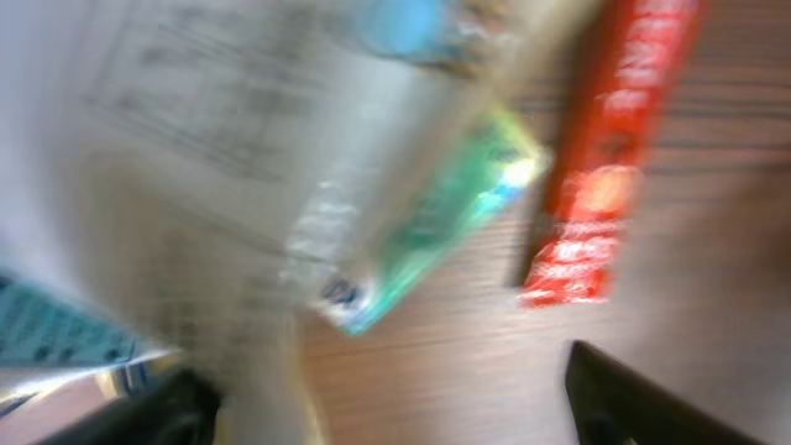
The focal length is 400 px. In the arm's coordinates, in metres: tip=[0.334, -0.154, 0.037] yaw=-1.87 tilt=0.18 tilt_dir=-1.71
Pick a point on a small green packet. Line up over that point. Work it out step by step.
Small green packet: pixel (498, 161)
Spot straight below the gripper: (371, 268)
Offset right in the picture: about 0.041 m
Offset up in the picture: about 0.036 m
Picture right, in the arm's axes = (cos(yaw), sin(yaw)) = (cos(-1.87), sin(-1.87)) = (-0.295, -0.956)
Picture up, in the arm's axes = (-sin(yaw), cos(yaw)) = (0.956, -0.295)
Move = offset right * picture right + offset up * picture up = 0.041 * (-0.295, -0.956) + 0.036 * (0.956, -0.295) = (0.022, -0.050) m
New position = tip + move = (0.334, -0.154) + (0.022, -0.050) = (0.356, -0.204) m
Distance to move = sqrt(0.022^2 + (-0.050)^2) = 0.055 m
Already lined up (within 0.02 m)? 0.055 >= 0.02, so no
